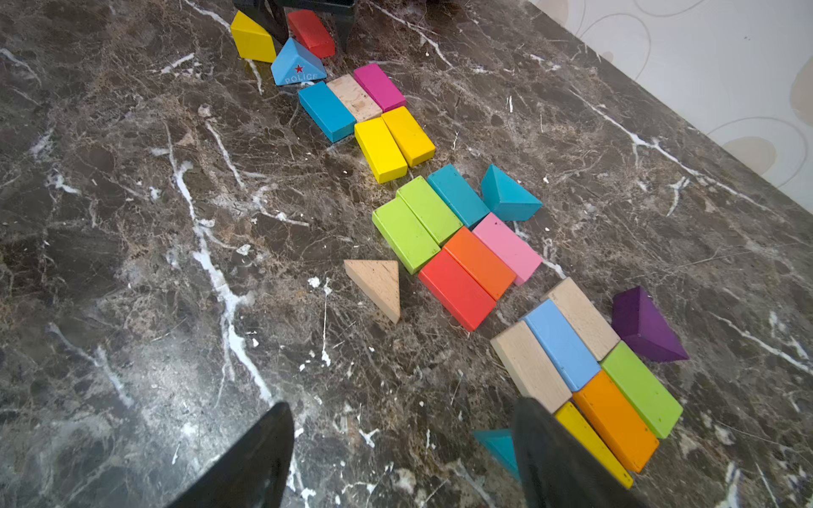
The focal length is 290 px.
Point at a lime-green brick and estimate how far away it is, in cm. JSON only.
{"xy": [633, 378], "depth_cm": 21.9}
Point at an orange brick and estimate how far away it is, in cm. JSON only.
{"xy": [616, 422], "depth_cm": 20.5}
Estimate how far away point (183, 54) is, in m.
0.303
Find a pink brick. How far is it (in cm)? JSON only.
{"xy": [492, 231], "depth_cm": 25.3}
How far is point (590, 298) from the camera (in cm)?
25.7
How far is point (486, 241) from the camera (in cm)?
24.8
